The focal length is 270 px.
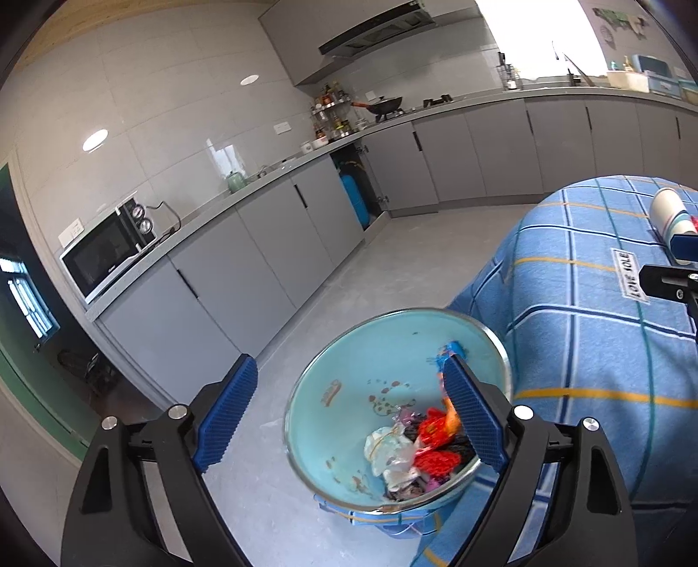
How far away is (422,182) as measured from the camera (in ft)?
6.18

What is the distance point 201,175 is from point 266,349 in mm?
1219

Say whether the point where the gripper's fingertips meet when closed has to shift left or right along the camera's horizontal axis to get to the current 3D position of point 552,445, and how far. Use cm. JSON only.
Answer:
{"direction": "right", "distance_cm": 6.0}

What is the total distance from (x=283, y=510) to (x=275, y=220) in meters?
1.29

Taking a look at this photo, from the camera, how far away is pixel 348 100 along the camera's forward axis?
2184 millimetres

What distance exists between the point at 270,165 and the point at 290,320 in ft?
4.16

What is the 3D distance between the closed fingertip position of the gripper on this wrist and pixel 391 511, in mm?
125

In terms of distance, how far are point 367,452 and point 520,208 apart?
185.1 cm

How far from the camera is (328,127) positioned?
2.27 meters

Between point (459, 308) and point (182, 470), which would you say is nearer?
point (182, 470)

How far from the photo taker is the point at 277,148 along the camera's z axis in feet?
6.39

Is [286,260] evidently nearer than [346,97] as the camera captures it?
Yes

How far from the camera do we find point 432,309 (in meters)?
0.29

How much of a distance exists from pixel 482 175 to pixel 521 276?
5.627 ft

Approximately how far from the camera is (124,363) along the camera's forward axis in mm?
1089

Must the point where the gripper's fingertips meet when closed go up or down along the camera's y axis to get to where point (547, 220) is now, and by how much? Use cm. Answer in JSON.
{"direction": "up", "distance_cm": 12.8}

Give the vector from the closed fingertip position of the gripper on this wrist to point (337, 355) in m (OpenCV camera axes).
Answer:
(-0.014, 0.048, 0.190)

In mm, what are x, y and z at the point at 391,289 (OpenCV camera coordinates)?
(225, 15, 1427)

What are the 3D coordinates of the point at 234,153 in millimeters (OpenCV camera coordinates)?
(-842, -974, 1663)

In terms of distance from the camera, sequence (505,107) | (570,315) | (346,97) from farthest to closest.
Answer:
(346,97)
(505,107)
(570,315)

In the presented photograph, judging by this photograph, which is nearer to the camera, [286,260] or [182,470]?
[182,470]

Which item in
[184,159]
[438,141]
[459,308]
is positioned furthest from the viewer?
[438,141]

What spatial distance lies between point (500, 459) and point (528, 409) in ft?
0.06

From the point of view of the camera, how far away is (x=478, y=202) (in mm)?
1753

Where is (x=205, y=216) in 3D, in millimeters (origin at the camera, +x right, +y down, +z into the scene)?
(-615, -302, 1008)

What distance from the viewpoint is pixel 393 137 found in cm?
174.1

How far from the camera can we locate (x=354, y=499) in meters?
0.18
